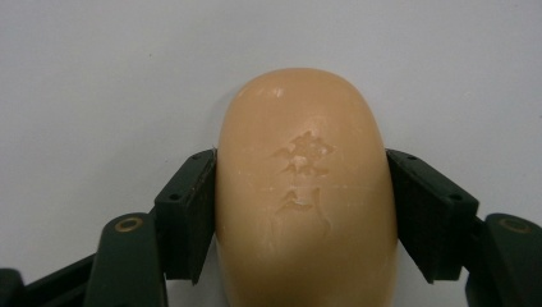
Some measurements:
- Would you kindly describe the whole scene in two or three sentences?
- A rounded, tan-orange object resembling a bar of soap is in the lower middle of the view, with a shallow, irregular mark on its shiny top. Dark gripper jaws are on either side of it. The background is a plain, light grey-white surface with nothing else on it.
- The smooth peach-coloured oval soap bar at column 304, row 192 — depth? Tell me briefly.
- The camera is 74 mm from the smooth peach-coloured oval soap bar at column 304, row 192.
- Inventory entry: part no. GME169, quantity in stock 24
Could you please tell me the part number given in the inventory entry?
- GME169
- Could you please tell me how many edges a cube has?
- A cube has twelve edges.
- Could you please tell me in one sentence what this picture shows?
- A smooth, peach-coloured oval object that looks like a bar of soap sits between the two dark jaws of a gripper, against a plain pale surface.
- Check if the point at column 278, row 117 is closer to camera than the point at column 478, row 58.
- Yes
